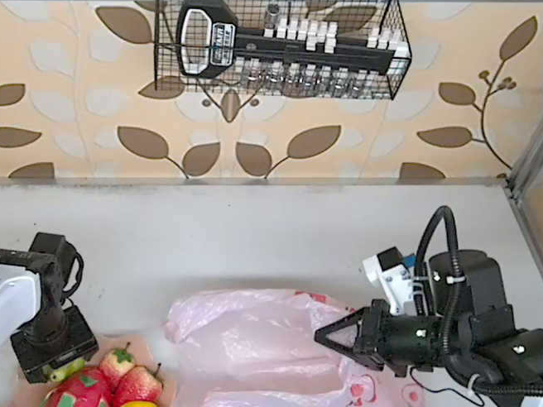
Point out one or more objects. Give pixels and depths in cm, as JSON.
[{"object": "black socket set holder", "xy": [211, 42], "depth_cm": 85.6}]
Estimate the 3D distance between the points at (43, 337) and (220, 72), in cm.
45.8
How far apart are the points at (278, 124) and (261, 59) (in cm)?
28.8
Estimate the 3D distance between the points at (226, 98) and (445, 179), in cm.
50.7
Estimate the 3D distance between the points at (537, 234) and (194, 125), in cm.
70.8
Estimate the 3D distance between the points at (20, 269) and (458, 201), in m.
0.904
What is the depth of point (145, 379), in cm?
87.7
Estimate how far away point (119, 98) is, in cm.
110.3
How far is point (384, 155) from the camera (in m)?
1.211
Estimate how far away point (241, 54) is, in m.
0.866
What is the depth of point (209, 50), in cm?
87.1
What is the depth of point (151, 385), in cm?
87.1
